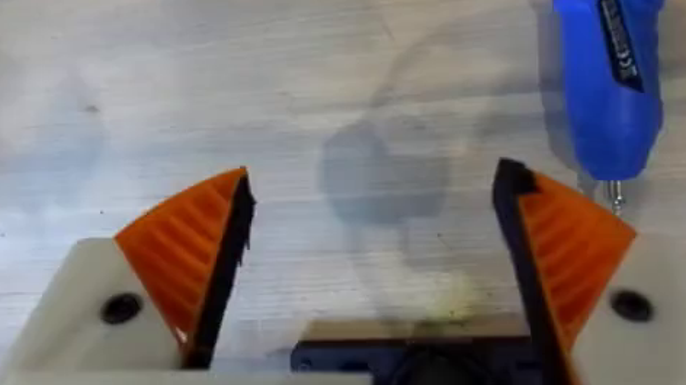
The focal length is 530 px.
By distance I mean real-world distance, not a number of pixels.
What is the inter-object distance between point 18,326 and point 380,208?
286 millimetres

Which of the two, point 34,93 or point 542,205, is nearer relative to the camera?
point 542,205

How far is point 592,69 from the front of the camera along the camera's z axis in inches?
10.58

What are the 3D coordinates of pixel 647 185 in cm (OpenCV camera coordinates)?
(18.1, -0.4, 31.0)

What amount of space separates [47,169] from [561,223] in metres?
0.351

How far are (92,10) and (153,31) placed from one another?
0.043m

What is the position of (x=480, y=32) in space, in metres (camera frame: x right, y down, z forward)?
(0.081, -0.095, 0.309)

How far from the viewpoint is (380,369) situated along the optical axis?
0.350 m

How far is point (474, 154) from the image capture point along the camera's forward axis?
0.323 meters

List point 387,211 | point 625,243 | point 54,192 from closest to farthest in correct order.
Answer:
point 625,243, point 387,211, point 54,192

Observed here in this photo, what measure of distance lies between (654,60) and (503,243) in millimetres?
133

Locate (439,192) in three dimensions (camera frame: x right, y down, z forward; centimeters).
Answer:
(6.1, 0.0, 33.2)

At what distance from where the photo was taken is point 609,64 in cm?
26.5

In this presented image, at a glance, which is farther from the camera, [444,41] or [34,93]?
[34,93]

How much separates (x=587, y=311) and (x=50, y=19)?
1.209 ft

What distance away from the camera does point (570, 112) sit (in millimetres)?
284

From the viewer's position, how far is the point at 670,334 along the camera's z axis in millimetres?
110

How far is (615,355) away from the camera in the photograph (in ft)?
0.353

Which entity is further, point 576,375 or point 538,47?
point 538,47

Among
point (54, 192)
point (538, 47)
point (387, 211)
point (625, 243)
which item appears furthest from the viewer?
point (54, 192)

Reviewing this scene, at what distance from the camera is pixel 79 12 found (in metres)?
0.348

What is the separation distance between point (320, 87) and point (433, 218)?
0.109 m

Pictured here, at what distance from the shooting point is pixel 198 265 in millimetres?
141
